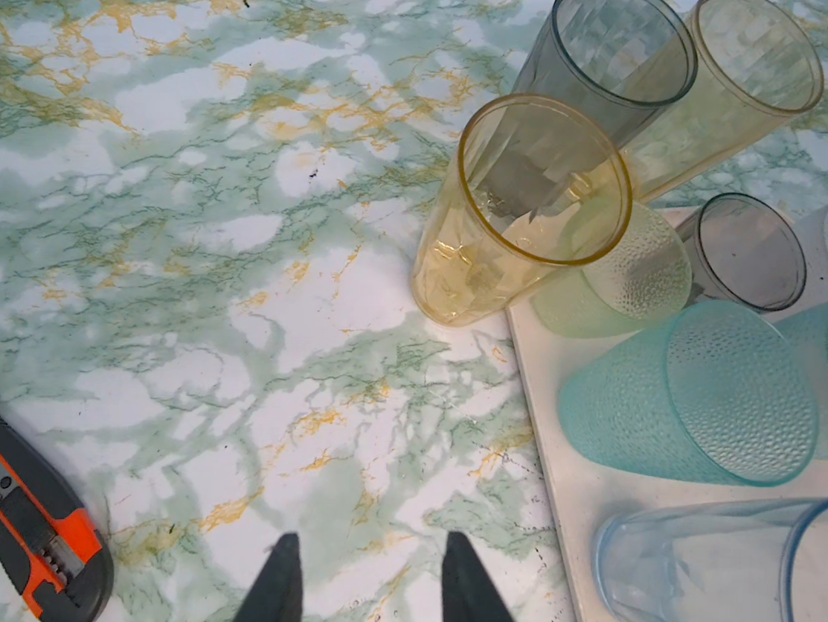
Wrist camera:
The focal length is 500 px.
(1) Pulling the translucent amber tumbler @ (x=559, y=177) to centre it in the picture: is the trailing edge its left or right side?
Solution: right
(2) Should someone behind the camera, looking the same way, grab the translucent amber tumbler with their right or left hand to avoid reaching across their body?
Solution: right
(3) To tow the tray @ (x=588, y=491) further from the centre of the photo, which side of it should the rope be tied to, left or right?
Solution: right
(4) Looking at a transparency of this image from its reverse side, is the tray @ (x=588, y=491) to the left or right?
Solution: left
